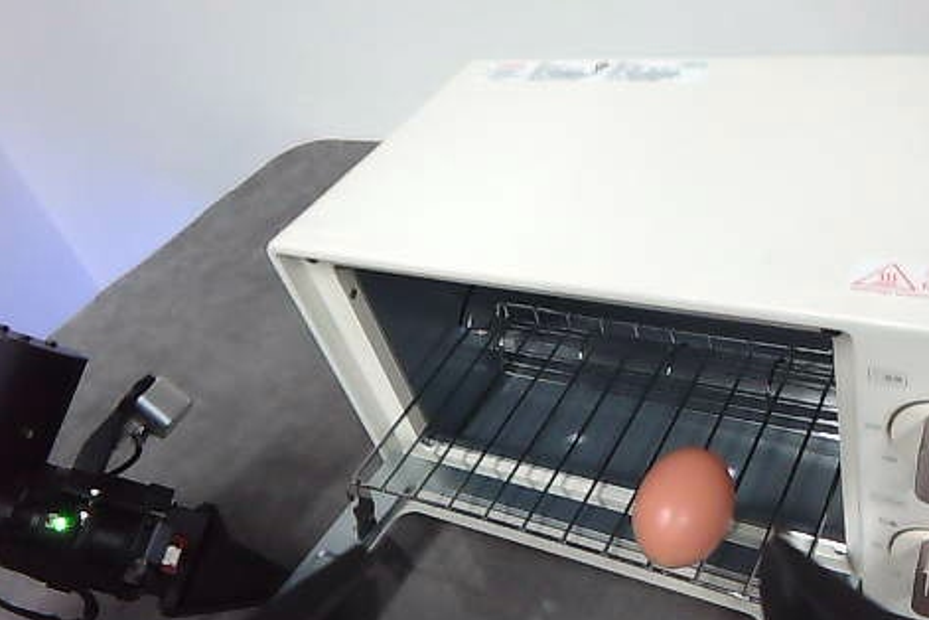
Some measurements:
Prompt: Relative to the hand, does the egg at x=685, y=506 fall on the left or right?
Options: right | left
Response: right

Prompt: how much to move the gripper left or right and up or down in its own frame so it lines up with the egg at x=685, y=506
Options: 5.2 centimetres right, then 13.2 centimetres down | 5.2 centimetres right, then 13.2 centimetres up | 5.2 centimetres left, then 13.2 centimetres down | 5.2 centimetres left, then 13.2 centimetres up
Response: 5.2 centimetres right, then 13.2 centimetres down

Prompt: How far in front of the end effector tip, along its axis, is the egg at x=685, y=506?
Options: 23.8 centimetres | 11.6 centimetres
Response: 23.8 centimetres

